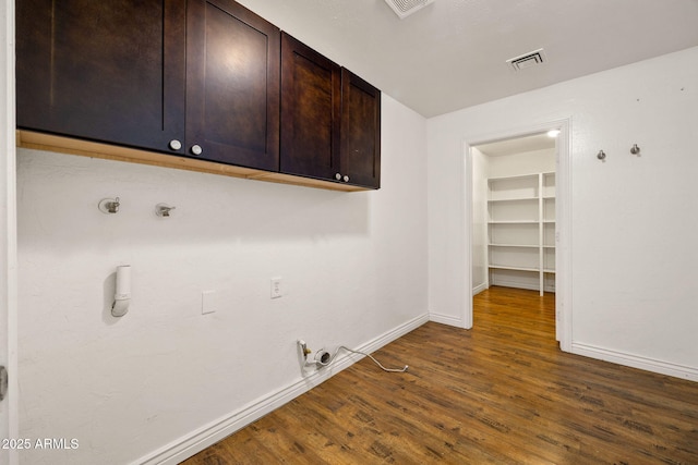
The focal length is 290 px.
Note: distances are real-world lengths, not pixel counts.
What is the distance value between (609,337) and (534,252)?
3.02 meters

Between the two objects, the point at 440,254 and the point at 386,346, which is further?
the point at 440,254

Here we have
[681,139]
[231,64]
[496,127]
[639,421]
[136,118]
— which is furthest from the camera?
[496,127]

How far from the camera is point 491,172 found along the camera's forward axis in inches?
220

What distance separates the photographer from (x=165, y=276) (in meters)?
1.43

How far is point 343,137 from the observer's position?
1964 millimetres

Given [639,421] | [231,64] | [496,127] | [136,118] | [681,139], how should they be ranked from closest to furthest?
[136,118], [231,64], [639,421], [681,139], [496,127]

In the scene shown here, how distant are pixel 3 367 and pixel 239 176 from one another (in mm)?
1244

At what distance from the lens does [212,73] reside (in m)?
1.30

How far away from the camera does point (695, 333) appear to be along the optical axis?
7.17 feet

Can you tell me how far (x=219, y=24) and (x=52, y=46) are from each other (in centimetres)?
65

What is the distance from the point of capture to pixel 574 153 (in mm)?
2650

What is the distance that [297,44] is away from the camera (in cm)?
167

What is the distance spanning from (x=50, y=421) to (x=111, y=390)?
0.19 metres

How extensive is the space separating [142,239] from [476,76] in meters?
2.81

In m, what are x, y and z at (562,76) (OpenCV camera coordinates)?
(1.92, -1.40, 2.58)

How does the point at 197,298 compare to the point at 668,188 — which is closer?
the point at 197,298

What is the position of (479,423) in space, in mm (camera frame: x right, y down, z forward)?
(783, 1147, 1728)

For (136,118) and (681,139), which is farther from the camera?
(681,139)

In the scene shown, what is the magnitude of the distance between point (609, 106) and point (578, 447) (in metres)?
2.65

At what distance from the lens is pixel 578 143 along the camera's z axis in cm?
263

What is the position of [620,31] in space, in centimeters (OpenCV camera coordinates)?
(185, -138, 197)

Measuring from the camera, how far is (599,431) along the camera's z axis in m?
1.65
